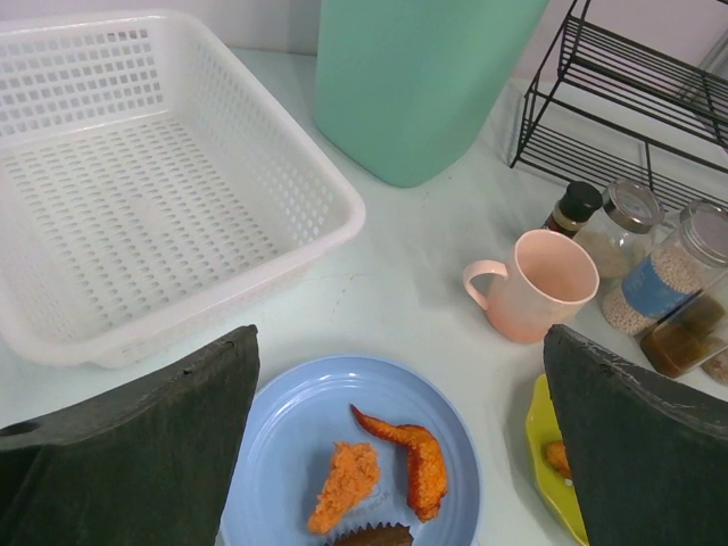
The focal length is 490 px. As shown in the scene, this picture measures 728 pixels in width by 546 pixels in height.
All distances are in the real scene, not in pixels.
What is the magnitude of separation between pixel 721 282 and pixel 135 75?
0.634 m

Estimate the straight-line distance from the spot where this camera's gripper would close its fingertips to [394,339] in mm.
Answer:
326

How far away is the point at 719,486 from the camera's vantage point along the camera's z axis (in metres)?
0.062

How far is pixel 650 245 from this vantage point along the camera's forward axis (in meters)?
0.502

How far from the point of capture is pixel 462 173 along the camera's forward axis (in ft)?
2.085

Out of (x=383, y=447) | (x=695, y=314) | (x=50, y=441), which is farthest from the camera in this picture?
(x=695, y=314)

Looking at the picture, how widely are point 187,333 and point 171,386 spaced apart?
33.7 cm

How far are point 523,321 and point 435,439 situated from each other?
14.4 centimetres

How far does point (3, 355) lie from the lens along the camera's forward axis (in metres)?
0.398

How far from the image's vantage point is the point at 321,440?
1.306ft

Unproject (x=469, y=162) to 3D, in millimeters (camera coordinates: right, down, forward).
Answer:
(143, -150, 650)

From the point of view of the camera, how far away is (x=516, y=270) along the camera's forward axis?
433 millimetres

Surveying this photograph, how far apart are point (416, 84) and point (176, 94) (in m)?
0.282

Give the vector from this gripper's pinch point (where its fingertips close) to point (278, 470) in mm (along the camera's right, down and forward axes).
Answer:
(-76, 131, 229)

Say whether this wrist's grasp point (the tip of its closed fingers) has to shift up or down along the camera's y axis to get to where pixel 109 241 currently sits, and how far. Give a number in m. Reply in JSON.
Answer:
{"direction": "up", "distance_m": 0.048}

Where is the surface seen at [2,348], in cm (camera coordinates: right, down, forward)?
(-27.8, 5.9, 40.1)

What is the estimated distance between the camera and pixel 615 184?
51.9cm

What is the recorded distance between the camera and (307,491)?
1.223 feet

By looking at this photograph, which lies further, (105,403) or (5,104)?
(5,104)

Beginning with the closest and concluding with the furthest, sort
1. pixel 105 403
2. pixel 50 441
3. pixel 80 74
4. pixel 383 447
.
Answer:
pixel 50 441
pixel 105 403
pixel 383 447
pixel 80 74

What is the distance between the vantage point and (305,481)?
0.377 m

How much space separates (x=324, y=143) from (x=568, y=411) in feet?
1.758

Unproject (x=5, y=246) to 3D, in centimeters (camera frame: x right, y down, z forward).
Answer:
(-26.2, -2.0, 38.0)

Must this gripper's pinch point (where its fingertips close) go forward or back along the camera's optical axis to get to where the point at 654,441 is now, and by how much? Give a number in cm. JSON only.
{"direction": "back", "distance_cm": 6.9}

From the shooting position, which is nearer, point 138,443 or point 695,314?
point 138,443

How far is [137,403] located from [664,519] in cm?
9.3

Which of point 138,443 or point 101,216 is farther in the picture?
point 101,216
